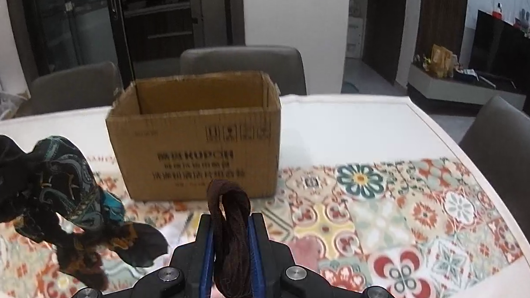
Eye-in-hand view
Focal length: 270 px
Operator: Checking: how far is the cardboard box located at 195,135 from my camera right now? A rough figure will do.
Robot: ~13 inches
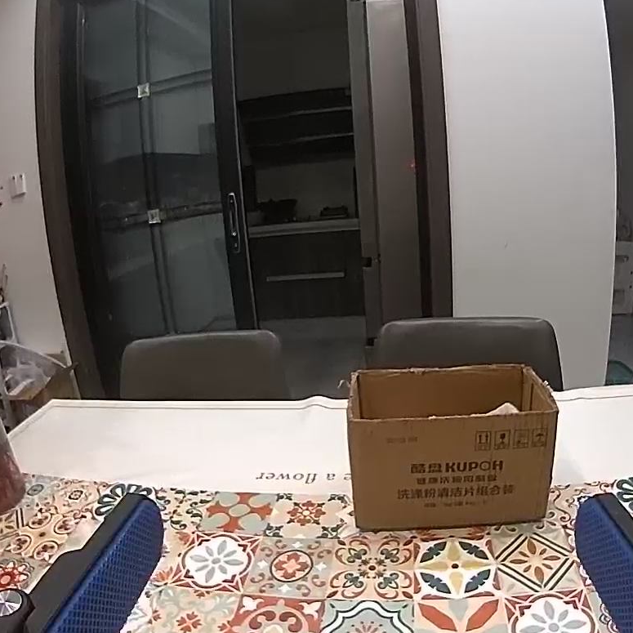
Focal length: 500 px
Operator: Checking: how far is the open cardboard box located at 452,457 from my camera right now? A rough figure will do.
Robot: ~21 inches
